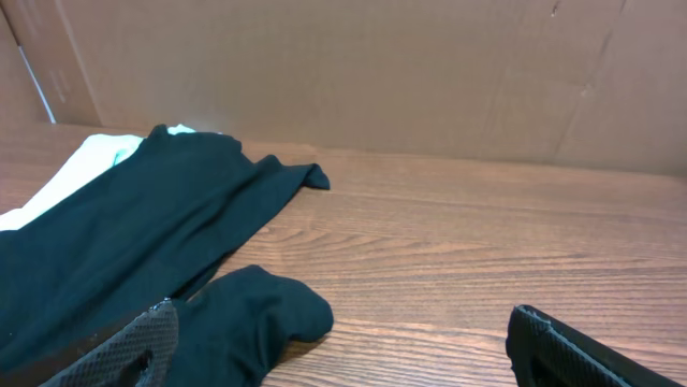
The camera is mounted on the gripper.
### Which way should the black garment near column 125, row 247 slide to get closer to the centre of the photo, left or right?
right

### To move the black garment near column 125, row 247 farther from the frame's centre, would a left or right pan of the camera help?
right

